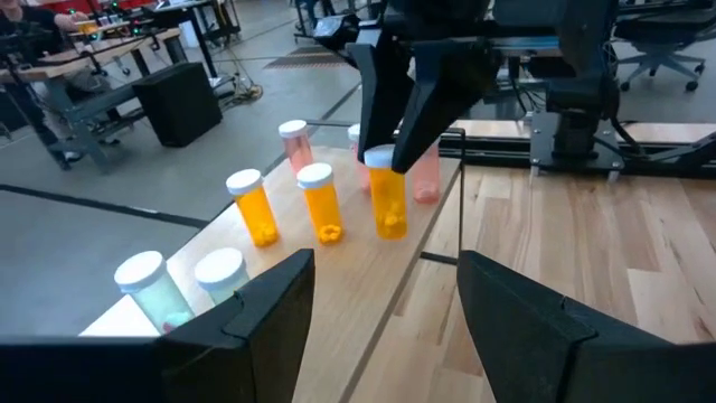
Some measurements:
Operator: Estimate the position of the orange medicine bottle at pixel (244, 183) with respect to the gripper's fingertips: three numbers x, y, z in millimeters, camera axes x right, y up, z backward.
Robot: (-98, 35, -164)
